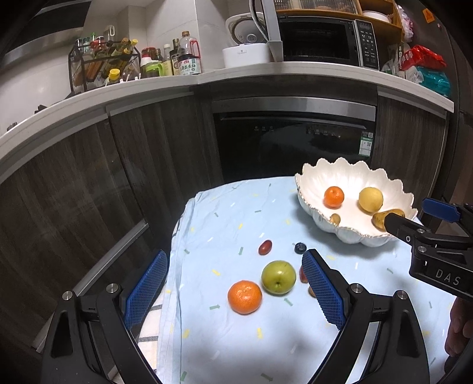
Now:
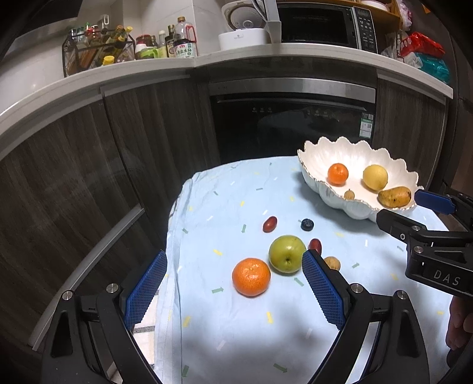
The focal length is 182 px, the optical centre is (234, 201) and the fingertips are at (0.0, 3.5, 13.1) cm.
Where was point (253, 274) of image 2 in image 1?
[246, 295]
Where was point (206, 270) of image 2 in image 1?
[205, 288]
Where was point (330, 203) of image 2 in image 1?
[323, 228]
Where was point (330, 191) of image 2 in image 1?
[322, 218]
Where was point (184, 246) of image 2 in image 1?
[186, 265]
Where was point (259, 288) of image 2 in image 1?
[251, 307]
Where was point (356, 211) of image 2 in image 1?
[347, 236]
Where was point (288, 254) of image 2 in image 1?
[278, 278]
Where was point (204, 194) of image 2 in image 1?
[205, 215]
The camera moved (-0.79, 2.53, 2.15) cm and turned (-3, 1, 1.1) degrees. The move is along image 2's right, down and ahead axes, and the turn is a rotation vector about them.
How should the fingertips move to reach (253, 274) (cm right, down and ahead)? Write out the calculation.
Same point in image 1: (246, 295)
Lens distortion: too large to triangulate
Depth: about 18.7 cm
Right of the camera: about 2.1 cm
Down from the camera: about 8.0 cm
From the fingertips = (right, down, depth) - fingertips = (2.1, 8.0, 18.7) - (0.0, 3.5, 13.1) = (2.1, 4.5, 5.6) cm
Between the fingers? no
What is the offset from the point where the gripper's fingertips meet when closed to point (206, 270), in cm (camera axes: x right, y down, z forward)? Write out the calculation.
Same point in image 1: (205, 288)
Lens distortion: small
With the camera's turn undone = (205, 288) rotated by (3, -1, -1.1) degrees = (204, 277)
Shift in y = 277 - 270 = 7 px, too small to triangulate
Depth: about 23.2 cm
Right of the camera: about -3.8 cm
Down from the camera: about 9.3 cm
From the fingertips = (right, down, depth) - fingertips = (-3.8, 9.3, 23.2) - (0.0, 3.5, 13.1) = (-3.8, 5.8, 10.1) cm
Between the fingers? no
